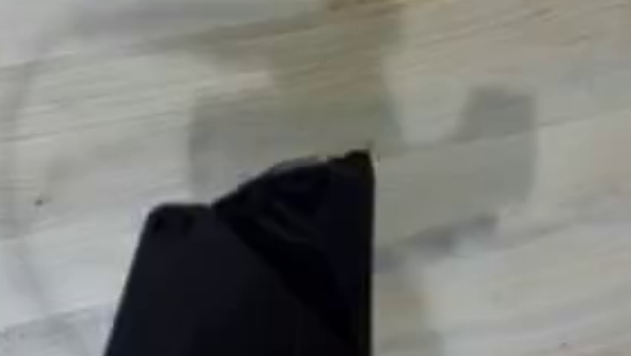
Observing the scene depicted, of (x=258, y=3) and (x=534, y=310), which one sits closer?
(x=258, y=3)

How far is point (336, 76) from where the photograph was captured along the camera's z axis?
463 mm

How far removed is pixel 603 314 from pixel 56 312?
32.1 cm

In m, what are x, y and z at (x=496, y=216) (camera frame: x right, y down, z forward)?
(0.109, 0.023, 0.482)

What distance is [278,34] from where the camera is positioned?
457 millimetres

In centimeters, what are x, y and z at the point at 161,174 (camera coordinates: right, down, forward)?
(-8.6, -0.3, 46.1)

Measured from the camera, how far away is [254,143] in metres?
0.464

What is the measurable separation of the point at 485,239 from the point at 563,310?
6.7 cm

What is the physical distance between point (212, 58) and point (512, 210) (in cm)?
19.8

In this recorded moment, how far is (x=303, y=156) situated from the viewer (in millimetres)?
466

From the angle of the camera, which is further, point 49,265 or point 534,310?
point 534,310

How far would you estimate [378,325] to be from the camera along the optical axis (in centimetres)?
48.2

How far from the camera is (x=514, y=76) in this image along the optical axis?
1.552 feet

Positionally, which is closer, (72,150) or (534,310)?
(72,150)

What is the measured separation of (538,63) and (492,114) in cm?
4.2

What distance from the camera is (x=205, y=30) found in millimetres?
453

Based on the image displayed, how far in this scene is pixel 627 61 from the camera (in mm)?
478

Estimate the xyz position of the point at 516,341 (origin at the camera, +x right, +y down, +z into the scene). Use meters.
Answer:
(0.122, 0.099, 0.492)

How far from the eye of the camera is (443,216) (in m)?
0.479

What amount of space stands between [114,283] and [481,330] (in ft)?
0.705

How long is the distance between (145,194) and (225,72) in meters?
0.081
